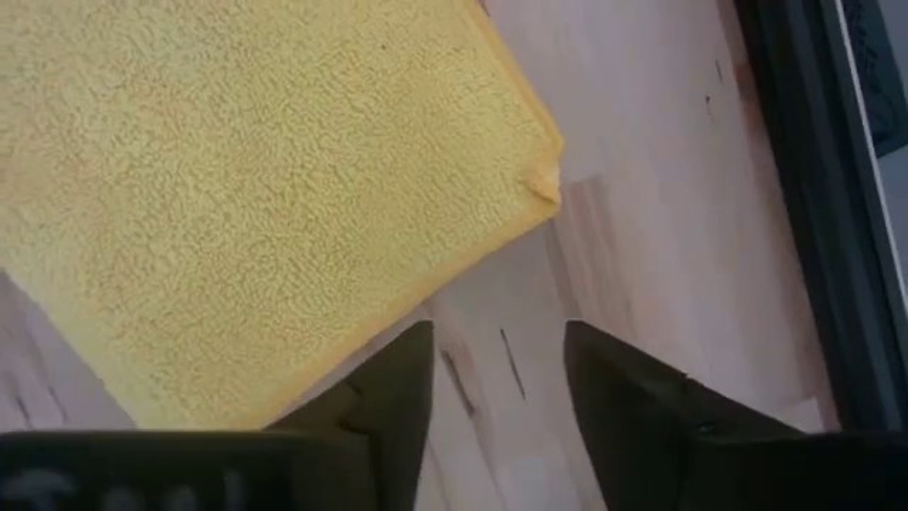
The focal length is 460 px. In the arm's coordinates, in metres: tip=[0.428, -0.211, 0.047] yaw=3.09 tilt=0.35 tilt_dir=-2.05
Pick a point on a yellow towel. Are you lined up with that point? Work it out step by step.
Yellow towel: at (278, 156)
Spot straight below the gripper: (462, 303)
Error right in the image: about -0.062 m
Error up in the image: about 0.050 m
Image right, in the arm's axes = (cos(yaw), sin(yaw)) = (cos(3.09), sin(3.09)) = (-0.999, 0.052)
Image up, in the arm's axes = (-sin(yaw), cos(yaw)) = (-0.052, -0.999)
Move = error right * image right + error up * image up = -0.062 * (-0.999, 0.052) + 0.050 * (-0.052, -0.999) = (0.059, -0.053) m
Target = tip + move = (0.428, -0.211) + (0.059, -0.053) = (0.487, -0.264) m
Distance to move = sqrt(0.059^2 + (-0.053)^2) = 0.079 m
Lined up (within 0.02 m)? 0.079 >= 0.02, so no
